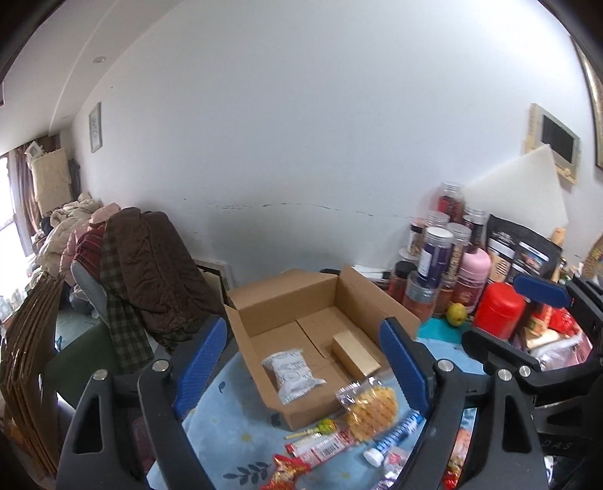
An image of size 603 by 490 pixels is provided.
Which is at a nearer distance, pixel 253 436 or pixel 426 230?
pixel 253 436

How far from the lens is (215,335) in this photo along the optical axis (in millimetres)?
98

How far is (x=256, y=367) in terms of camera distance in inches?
11.44

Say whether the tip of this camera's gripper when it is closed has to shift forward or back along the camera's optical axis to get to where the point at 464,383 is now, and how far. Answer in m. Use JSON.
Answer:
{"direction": "back", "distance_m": 0.074}

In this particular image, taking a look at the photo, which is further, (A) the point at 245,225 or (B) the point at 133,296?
(A) the point at 245,225

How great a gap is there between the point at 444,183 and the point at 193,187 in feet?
2.90

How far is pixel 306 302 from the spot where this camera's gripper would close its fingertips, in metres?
0.37

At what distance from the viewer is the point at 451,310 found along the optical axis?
1.488 ft

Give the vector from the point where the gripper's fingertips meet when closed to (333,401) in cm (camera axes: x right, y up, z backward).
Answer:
(4.4, -16.0, -13.0)

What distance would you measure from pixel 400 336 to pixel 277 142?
66.9cm

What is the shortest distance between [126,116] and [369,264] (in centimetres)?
145.7

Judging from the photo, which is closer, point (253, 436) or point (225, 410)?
point (253, 436)

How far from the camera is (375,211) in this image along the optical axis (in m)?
0.61

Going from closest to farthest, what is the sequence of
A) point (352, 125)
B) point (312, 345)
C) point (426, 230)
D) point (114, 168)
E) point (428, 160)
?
point (426, 230) < point (312, 345) < point (428, 160) < point (352, 125) < point (114, 168)

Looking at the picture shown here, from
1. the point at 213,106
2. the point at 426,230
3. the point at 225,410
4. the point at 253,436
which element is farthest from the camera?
the point at 213,106

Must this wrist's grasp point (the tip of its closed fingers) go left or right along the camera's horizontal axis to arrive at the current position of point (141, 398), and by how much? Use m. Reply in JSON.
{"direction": "left", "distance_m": 0.051}

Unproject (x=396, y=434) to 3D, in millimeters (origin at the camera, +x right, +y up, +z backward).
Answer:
(138, -258, -238)

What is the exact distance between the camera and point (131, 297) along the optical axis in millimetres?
562

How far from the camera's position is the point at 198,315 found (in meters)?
0.82

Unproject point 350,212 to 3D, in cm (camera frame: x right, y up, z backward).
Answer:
(14.2, 12.2, -64.0)

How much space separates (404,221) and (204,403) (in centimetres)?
62.5

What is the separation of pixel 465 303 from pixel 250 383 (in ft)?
1.68

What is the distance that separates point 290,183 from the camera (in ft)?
2.22

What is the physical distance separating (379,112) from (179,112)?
0.76 m

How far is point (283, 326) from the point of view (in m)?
0.48

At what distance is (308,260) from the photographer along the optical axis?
2.537 feet

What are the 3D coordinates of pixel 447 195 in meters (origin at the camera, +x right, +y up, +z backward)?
(0.358, 0.144, -0.469)
